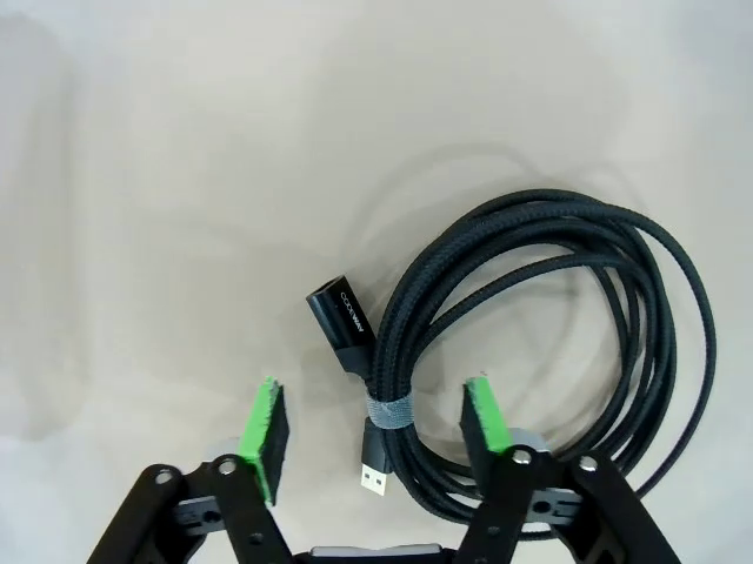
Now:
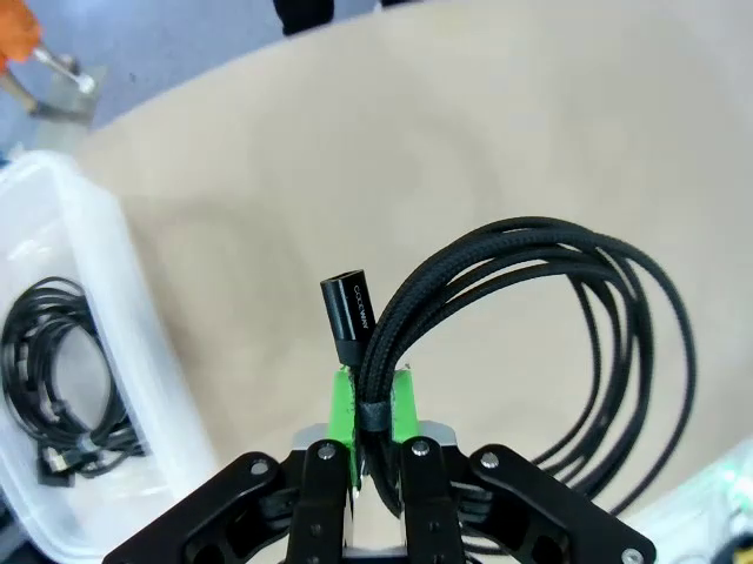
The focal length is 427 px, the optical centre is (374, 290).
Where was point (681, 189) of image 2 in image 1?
out of view
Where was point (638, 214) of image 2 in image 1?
[740, 315]
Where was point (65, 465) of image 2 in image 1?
out of view
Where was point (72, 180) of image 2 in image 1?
out of view
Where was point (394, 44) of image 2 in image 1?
out of view
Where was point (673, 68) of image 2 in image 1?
out of view
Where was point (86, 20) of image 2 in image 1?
out of view
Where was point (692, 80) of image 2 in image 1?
out of view
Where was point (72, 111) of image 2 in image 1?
out of view
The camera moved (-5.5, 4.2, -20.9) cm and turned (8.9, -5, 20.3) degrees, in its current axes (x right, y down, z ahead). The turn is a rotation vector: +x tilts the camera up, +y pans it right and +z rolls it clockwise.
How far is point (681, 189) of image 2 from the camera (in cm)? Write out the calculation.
Same point in image 1: out of view, so can't triangulate
Depth ≈ 35.7 cm
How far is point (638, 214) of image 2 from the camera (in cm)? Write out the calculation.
Same point in image 1: (740, 315)
Lens distortion: too large to triangulate
Depth ≈ 35.8 cm
